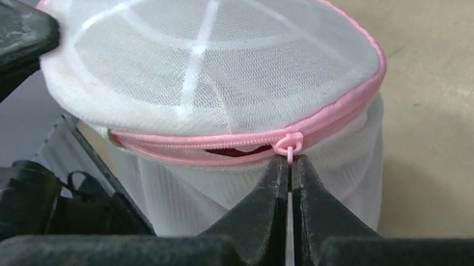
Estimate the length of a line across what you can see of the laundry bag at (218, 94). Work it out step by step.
Real size ≈ 12.5 cm
Endpoints: (57, 100), (377, 89)
Size in pixels = √((377 - 57)² + (100 - 89)²) = 320 px
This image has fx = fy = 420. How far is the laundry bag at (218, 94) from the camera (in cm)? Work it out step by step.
Depth = focal length · real size / size in pixels = 420 · 12.5 / 320 = 16.4 cm
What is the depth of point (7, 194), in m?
0.394
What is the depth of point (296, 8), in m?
0.181
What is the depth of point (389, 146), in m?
0.337
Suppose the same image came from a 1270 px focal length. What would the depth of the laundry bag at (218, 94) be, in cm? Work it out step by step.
Depth = focal length · real size / size in pixels = 1270 · 12.5 / 320 = 49.6 cm
